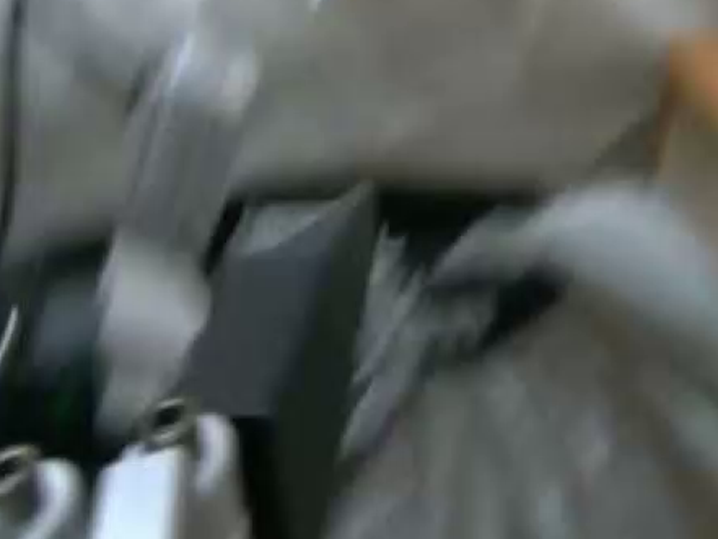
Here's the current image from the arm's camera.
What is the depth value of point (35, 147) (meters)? Approximately 0.502m.
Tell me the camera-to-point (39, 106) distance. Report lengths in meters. Approximately 0.486m.
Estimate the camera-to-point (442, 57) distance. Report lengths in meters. Approximately 0.507m.
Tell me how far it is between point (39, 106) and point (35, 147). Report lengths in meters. Approximately 0.024m.
